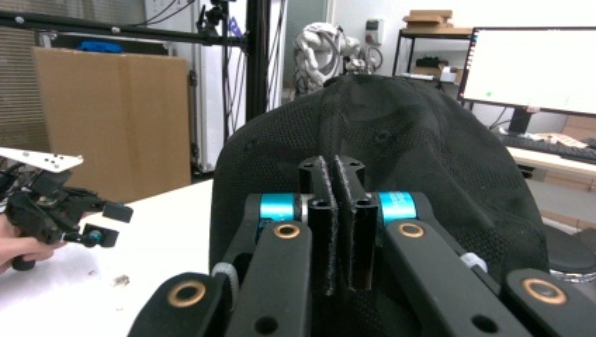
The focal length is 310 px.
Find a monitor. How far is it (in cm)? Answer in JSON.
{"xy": [529, 69], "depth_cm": 145.6}
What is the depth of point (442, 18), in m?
2.88
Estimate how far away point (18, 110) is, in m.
2.06
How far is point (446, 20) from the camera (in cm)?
290.8
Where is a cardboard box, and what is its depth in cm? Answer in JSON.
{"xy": [114, 96], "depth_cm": 175.1}
